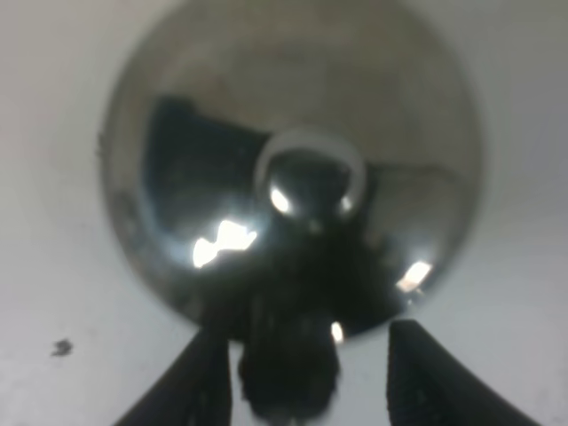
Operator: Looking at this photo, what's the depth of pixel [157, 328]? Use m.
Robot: 0.206 meters
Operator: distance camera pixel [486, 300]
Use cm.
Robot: 21.9 centimeters
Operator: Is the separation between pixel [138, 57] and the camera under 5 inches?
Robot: no
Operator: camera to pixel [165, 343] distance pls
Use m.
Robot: 0.207 meters
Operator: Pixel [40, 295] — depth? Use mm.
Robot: 201 millimeters
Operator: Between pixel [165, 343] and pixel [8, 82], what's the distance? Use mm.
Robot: 109 millimeters
